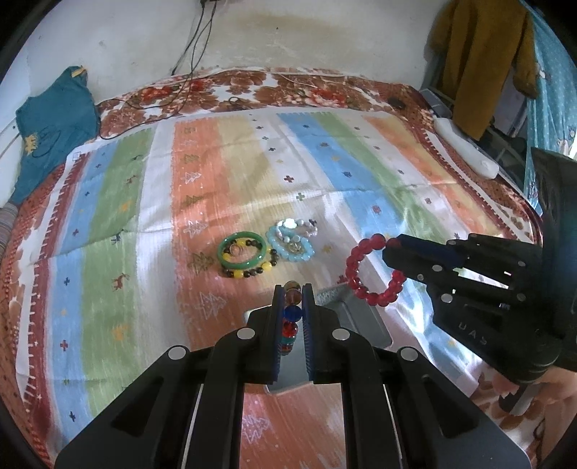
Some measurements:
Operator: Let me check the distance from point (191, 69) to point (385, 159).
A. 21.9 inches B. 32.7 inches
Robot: B. 32.7 inches
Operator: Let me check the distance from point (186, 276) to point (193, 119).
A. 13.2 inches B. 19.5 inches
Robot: B. 19.5 inches
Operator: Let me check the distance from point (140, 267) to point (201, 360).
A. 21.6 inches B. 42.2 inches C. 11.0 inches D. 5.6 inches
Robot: C. 11.0 inches
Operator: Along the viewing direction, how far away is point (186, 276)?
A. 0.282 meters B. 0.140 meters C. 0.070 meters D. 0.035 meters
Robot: A. 0.282 meters
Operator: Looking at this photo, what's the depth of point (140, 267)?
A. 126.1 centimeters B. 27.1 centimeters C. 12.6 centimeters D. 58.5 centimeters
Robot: B. 27.1 centimeters
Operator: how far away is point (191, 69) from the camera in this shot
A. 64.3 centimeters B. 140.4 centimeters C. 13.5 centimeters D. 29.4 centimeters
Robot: A. 64.3 centimeters
